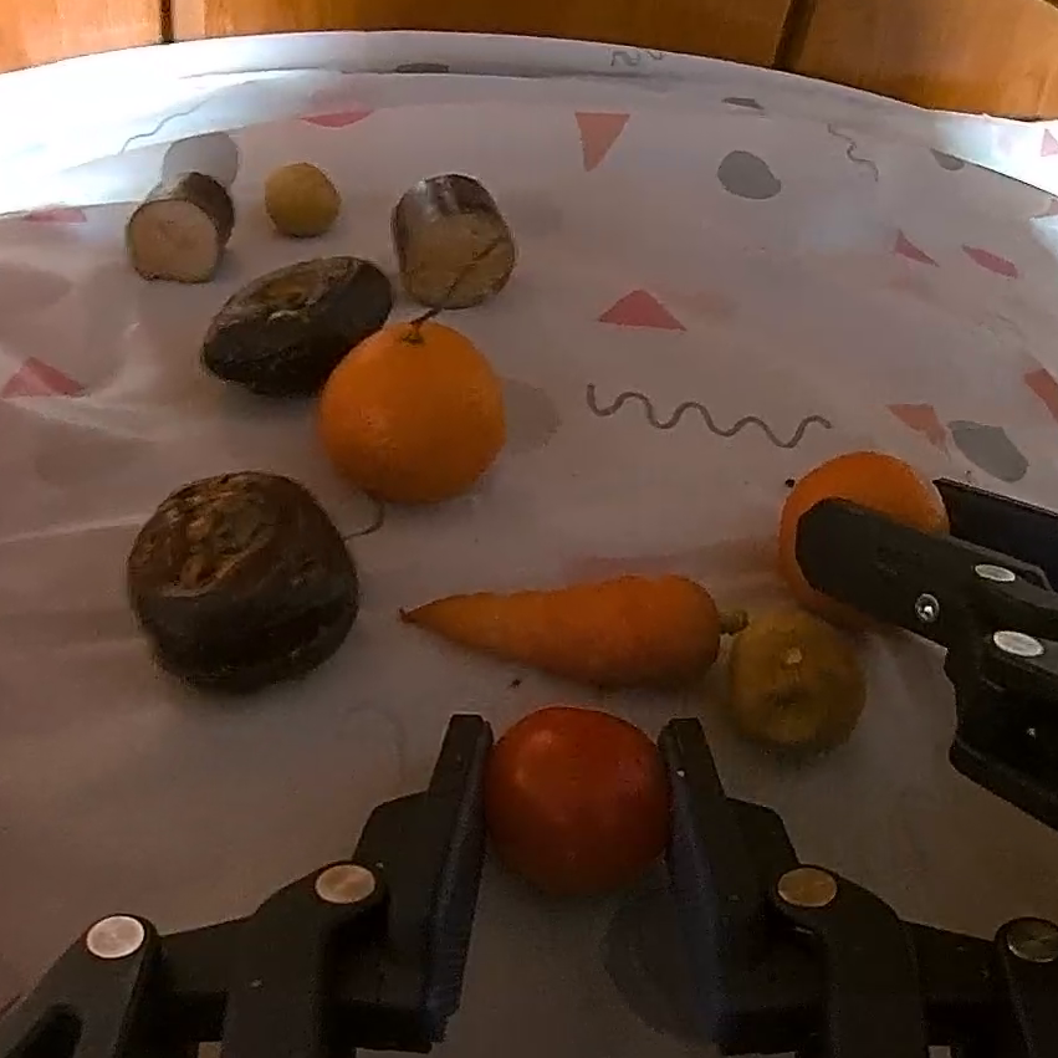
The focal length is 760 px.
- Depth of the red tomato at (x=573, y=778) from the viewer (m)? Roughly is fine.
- approx. 0.10 m
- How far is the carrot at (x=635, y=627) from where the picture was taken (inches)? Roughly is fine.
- approx. 5 in
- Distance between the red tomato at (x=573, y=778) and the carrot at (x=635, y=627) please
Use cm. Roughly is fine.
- approx. 4 cm
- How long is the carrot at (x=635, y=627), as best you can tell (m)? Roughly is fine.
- approx. 0.06 m
